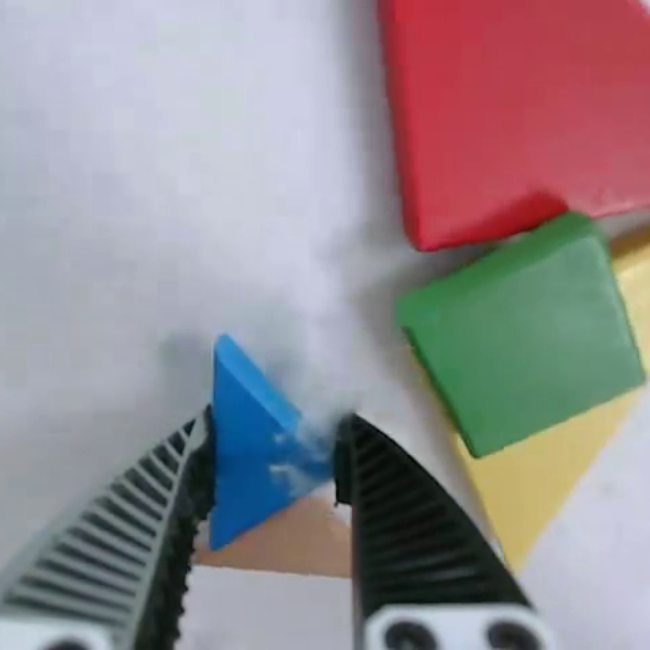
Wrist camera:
Q: Is the green square small enough across to fit a 3 in opening?
A: yes
